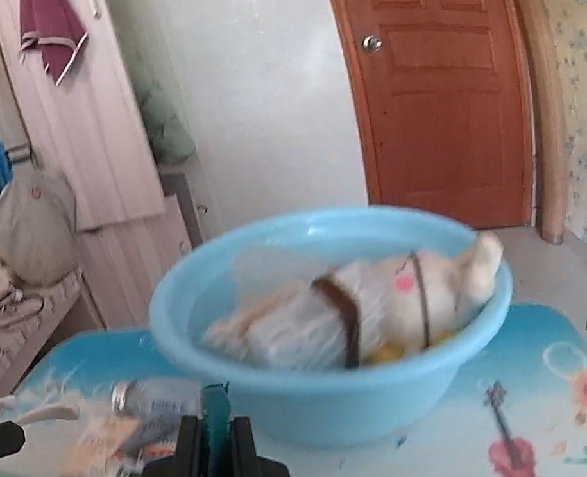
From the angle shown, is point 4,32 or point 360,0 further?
point 360,0

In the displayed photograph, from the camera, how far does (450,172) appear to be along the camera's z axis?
1.71 metres

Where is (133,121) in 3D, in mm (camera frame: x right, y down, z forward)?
(-370, -301, 878)

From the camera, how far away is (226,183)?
170.2cm

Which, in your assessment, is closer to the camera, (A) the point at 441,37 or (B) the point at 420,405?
(B) the point at 420,405

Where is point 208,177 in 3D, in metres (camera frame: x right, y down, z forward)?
(-0.361, -0.271, 1.684)

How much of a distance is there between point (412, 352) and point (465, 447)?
0.08 meters

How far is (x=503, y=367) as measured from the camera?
0.28 metres

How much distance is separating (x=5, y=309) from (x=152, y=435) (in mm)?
867

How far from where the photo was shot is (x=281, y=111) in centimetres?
159.8

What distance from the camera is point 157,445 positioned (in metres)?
0.21

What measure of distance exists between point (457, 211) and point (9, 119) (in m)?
1.79

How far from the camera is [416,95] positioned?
5.185ft

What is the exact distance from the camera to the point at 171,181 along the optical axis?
1372 mm

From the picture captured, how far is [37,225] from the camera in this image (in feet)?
2.79

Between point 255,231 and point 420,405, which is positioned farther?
point 255,231

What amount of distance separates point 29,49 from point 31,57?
0.02 meters
